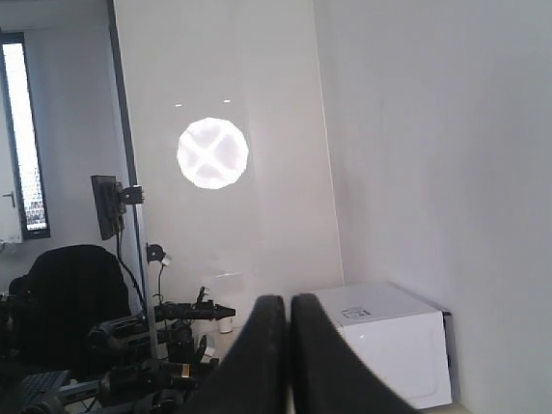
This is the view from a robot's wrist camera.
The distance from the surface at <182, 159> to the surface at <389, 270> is 102 cm.
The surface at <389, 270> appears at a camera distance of 162 cm.
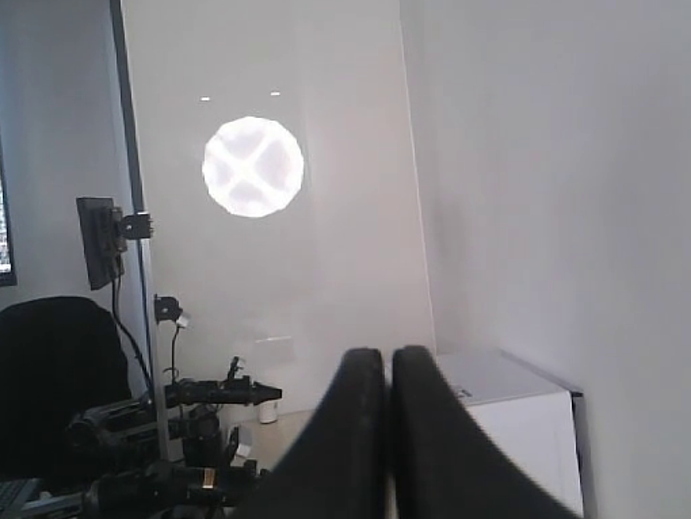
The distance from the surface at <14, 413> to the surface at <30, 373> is 13 cm.
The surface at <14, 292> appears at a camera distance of 326 cm.
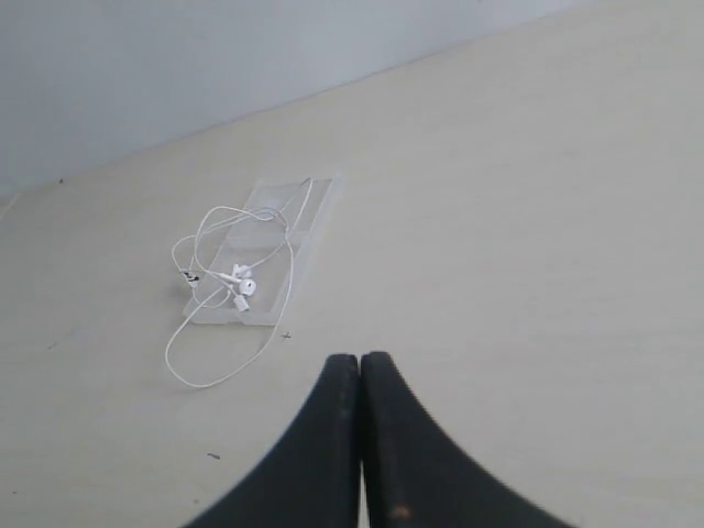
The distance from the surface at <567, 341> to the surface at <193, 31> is 59 cm.
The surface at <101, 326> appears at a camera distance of 59 cm.
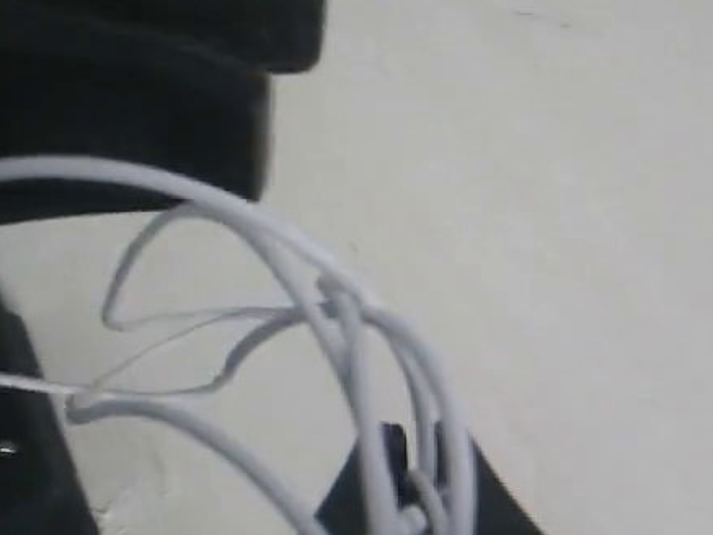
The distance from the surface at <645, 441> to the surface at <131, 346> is 28 cm.
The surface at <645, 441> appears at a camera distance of 38 cm.
